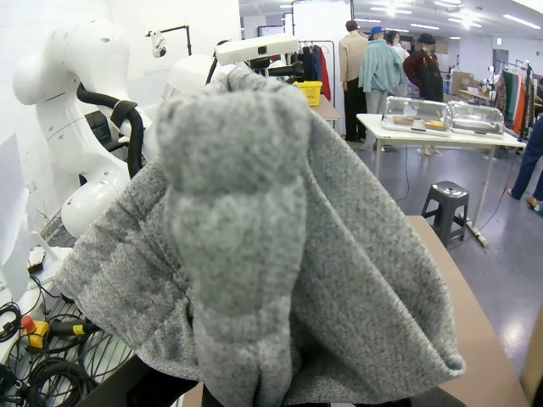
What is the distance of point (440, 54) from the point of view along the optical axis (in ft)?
15.054

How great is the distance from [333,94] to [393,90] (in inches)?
32.46

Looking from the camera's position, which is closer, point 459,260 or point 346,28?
point 459,260

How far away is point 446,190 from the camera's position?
199.8 cm

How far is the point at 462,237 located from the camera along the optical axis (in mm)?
2128

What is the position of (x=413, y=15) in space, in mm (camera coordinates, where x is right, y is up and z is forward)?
(2554, 3529, 4318)

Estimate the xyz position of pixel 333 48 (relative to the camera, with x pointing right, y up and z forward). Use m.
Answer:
(0.820, 2.180, 3.663)

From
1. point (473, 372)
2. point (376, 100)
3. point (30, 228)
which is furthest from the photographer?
point (376, 100)

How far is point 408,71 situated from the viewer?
341.4 cm

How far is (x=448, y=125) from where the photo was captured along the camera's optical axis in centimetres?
170.6

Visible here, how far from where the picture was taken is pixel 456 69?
4.550 meters

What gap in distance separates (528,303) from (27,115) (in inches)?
165.66

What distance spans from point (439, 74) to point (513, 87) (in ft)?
4.906

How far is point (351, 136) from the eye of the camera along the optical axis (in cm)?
417.9

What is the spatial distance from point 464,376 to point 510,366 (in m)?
0.106

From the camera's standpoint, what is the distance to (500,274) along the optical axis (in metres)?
1.716

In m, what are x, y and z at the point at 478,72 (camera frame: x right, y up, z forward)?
(3.892, 2.617, 4.419)

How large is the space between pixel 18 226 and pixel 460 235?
2.611 m

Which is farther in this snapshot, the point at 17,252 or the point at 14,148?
the point at 14,148

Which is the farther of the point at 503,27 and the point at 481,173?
the point at 503,27

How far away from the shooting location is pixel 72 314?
0.739 metres

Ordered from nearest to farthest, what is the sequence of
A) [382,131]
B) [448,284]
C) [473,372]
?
[473,372]
[448,284]
[382,131]

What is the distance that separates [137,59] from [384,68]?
9.202ft
